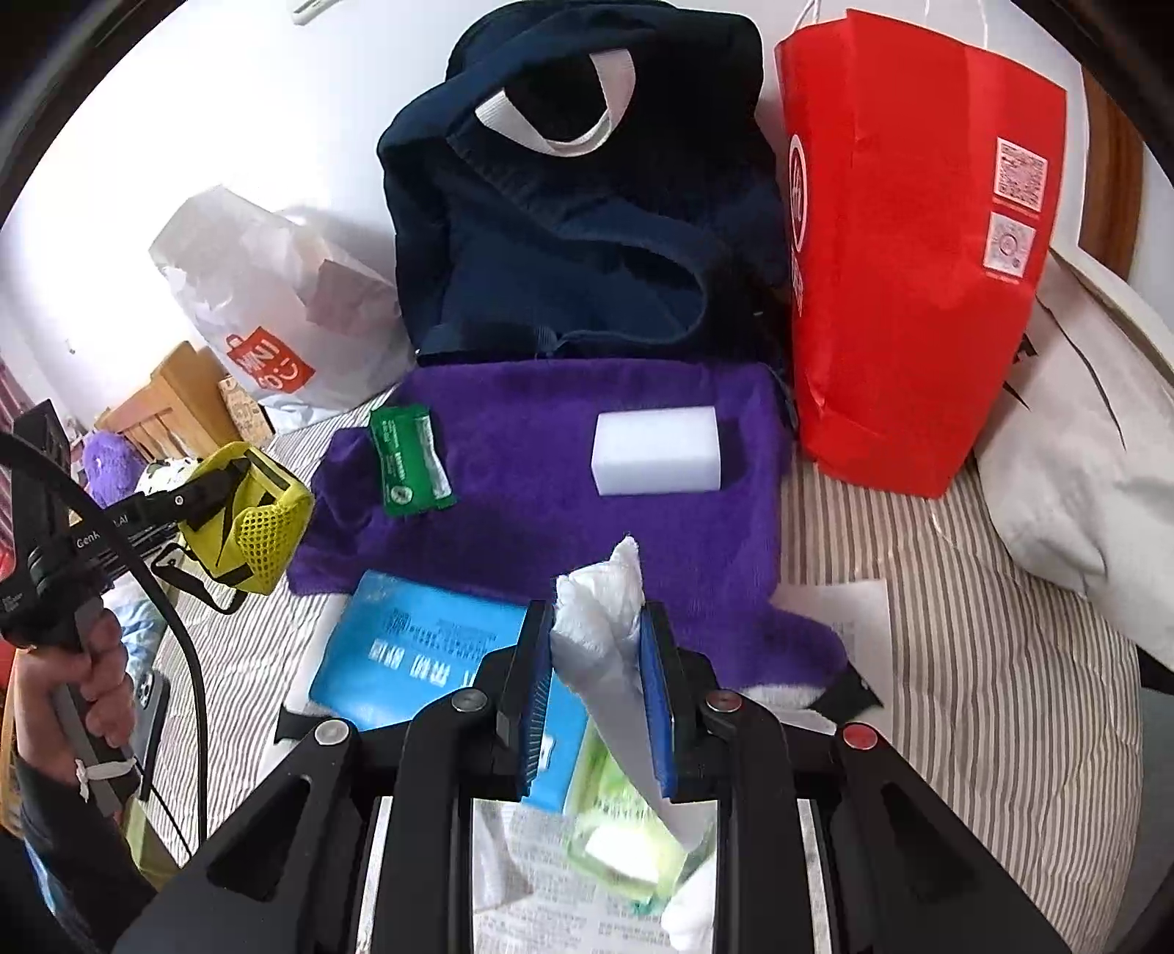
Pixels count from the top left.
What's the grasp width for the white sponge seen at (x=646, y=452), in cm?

5.6 cm.

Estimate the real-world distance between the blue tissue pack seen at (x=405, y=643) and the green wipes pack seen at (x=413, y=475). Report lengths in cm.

17.3 cm.

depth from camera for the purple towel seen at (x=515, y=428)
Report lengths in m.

0.362 m.

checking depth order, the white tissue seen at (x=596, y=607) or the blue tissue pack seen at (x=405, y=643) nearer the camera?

The white tissue.

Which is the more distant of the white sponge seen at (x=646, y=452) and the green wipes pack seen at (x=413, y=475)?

The green wipes pack.

